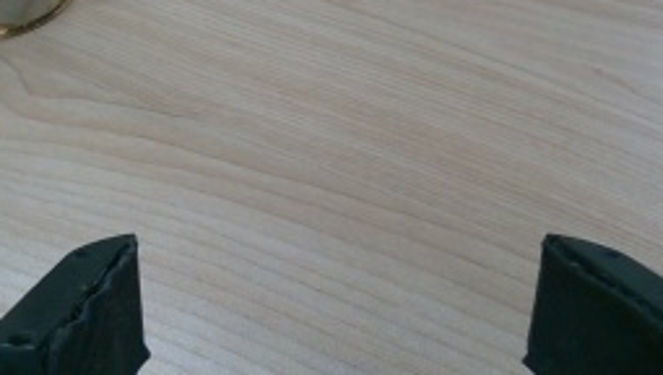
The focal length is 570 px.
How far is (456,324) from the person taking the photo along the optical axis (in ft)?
0.516

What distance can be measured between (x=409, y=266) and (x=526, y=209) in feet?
0.148

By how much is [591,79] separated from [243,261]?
0.153m

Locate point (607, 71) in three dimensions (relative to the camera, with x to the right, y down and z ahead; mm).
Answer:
(106, -44, 231)

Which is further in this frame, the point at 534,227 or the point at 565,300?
the point at 534,227

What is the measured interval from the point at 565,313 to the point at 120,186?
14.1 cm

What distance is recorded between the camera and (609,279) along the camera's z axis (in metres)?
0.083

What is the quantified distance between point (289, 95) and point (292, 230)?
0.062 m

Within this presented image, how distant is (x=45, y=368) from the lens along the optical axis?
0.061 metres

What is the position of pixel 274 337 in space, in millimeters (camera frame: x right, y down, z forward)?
(-16, 41, 151)

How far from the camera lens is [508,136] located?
0.205m

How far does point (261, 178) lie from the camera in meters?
0.187

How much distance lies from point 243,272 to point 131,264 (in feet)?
0.251

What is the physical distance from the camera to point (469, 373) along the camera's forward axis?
148mm

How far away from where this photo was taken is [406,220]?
0.179 m

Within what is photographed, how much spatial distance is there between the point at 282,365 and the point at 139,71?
0.132 meters

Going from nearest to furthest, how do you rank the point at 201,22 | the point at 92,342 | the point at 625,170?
the point at 92,342 < the point at 625,170 < the point at 201,22

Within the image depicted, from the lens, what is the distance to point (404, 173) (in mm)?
192

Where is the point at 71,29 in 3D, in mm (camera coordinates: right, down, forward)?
(-109, -66, 234)

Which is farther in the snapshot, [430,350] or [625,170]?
[625,170]

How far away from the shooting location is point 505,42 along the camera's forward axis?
0.240m

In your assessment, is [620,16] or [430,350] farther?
[620,16]

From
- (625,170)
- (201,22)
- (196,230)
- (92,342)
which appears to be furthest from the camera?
(201,22)
